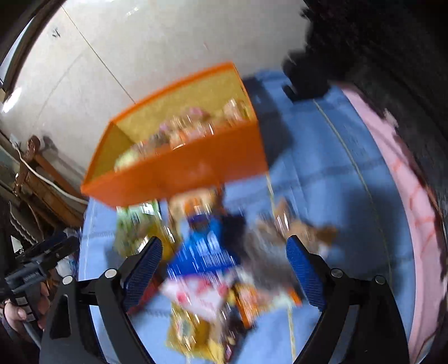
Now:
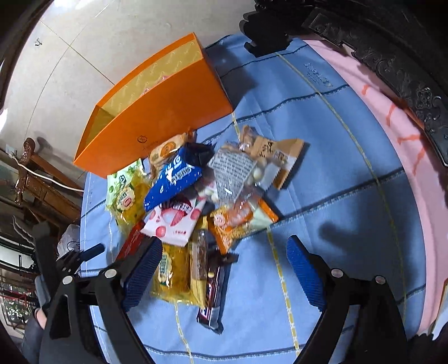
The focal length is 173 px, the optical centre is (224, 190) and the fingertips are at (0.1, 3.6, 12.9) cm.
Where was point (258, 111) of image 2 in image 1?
[294, 178]
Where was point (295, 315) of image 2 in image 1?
out of view
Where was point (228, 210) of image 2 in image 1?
[255, 290]
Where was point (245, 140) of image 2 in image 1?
[281, 219]
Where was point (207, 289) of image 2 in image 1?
[225, 351]
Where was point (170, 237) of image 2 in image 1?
[195, 306]
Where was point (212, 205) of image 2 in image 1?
[238, 277]
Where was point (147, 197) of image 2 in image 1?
[171, 264]
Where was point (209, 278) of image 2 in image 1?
[229, 344]
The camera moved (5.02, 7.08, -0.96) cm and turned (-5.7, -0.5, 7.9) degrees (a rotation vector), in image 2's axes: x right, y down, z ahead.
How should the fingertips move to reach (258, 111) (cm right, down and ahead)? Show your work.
In image 1: (294, 178)
Lens distortion: too large to triangulate
Depth by eye ≈ 24.7 cm
Right of the camera ≈ 5.3 cm
Down from the camera ≈ -12.3 cm
Offset = (right, down, depth) - fingertips = (5.3, -12.3, 24.7) - (0.1, 3.6, 12.9) = (5.2, -15.9, 11.8) cm
If I closed now, would that point be between the fingertips? no
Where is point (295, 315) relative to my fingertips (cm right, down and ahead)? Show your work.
In image 1: out of view, so can't triangulate
Depth by eye ≈ 14.3 cm
Right of the camera ≈ 7.8 cm
Down from the camera ≈ 13.8 cm
Offset = (right, down, depth) - fingertips = (7.8, 13.8, 14.3) - (0.1, 3.6, 12.9) = (7.7, 10.2, 1.4) cm
If I closed now, would that point be between the fingertips? no
